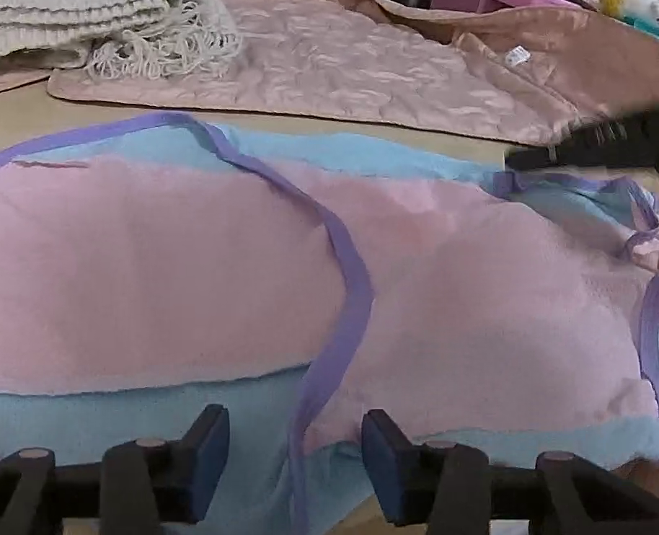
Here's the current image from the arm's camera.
Q1. I'm trying to tell which is farther from the camera, the spot at pixel 427,1 or the spot at pixel 598,294.
A1. spot at pixel 427,1

Q2. I want to know how far the spot at pixel 578,482 is from the spot at pixel 427,1. (Unit: m) Roughly is fine. Number only.
A2. 1.01

Q3. How far off is the spot at pixel 578,482 from whoever took this picture in m? Roughly is fine. Number only.
A3. 0.08

Q4. At what distance from the camera does the spot at pixel 138,511 appear in m? Roughly is fine. Number only.
A4. 0.07

Q5. For this image, is the camera closer to the spot at pixel 401,370 or not, when compared with the spot at pixel 332,82? (Y/N)
A5. Y

Q6. Please compute the straight-line distance between the spot at pixel 332,82 and the spot at pixel 74,230. (Unit: m) Roughly is fine. Number only.
A6. 0.30

Q7. The spot at pixel 598,294 and the spot at pixel 401,370: distance in m? Roughly is fine. Number only.
A7. 0.13

